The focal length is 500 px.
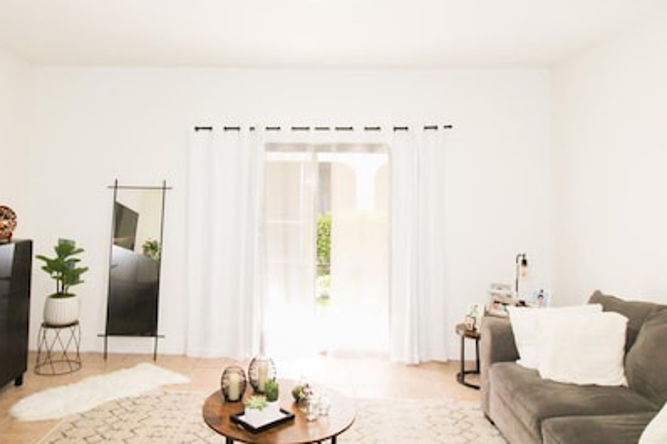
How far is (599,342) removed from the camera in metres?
3.22

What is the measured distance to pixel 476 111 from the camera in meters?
4.87

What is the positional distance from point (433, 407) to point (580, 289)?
1.72m

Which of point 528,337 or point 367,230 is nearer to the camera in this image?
point 528,337

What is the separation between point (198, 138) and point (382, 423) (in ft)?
9.54

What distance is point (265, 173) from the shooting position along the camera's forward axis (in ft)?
15.7

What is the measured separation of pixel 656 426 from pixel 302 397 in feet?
5.25

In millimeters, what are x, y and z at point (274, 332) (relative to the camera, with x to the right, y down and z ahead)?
(-586, 1038, 4876)

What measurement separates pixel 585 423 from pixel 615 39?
2.76m

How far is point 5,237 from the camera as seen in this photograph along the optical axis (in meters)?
3.58

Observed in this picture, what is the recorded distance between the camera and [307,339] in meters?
4.89

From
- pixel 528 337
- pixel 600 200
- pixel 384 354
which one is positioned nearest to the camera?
pixel 528 337

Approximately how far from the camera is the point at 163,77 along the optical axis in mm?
4654

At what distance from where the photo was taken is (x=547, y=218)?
16.3 feet

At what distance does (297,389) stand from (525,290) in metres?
2.88

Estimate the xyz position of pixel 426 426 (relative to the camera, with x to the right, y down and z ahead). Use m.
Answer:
(0.59, 1.34, 3.54)

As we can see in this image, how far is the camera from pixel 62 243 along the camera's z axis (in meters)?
4.03

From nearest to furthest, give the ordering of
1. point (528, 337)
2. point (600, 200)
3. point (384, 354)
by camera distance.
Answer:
1. point (528, 337)
2. point (600, 200)
3. point (384, 354)

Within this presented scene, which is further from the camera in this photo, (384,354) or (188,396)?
(384,354)

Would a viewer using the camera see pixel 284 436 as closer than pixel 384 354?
Yes

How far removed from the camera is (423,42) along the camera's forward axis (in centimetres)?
392

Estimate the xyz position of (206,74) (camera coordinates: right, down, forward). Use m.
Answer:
(-1.23, -1.43, 4.68)

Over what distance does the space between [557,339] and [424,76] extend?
2659mm
